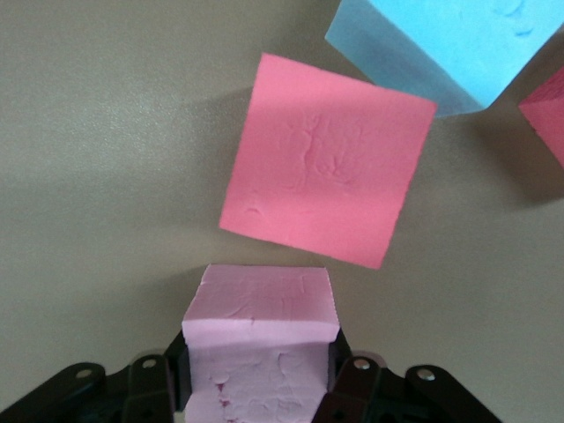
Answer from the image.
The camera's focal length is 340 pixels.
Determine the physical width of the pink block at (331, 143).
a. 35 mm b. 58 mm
b.
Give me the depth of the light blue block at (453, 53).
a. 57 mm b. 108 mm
b.
